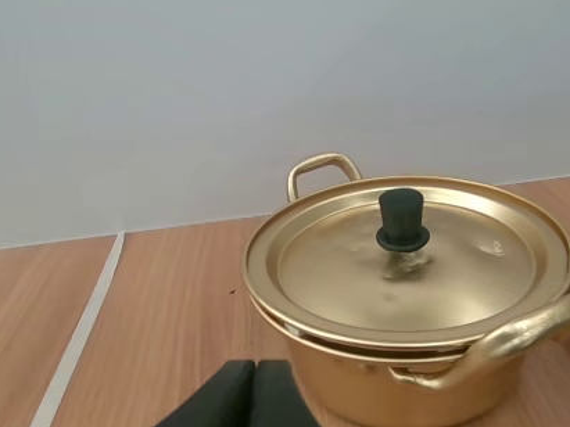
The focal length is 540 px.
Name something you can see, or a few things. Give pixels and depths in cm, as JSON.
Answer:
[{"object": "black knob", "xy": [402, 218], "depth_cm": 26.7}, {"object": "golden pot", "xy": [411, 334], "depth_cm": 21.8}]

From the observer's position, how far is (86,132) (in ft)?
1.50

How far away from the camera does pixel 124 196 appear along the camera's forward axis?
0.49 metres

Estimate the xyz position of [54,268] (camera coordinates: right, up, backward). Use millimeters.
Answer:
(-193, -46, -462)

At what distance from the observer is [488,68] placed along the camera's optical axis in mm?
442

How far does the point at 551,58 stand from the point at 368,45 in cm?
15.4

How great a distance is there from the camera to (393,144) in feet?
1.55

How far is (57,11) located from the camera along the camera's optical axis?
1.350ft

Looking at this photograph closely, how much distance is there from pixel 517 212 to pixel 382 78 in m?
0.19

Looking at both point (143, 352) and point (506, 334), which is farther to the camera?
point (143, 352)

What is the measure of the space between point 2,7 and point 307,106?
0.24 metres

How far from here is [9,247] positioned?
50.7cm

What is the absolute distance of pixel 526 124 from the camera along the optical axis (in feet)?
1.53

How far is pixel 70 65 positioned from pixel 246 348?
0.857 feet

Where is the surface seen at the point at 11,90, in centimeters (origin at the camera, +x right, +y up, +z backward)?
(-21.4, 9.6, -43.9)

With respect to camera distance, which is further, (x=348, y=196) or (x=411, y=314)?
(x=348, y=196)

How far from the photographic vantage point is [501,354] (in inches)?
7.57

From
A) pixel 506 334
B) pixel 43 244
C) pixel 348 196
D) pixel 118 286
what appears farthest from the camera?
pixel 43 244
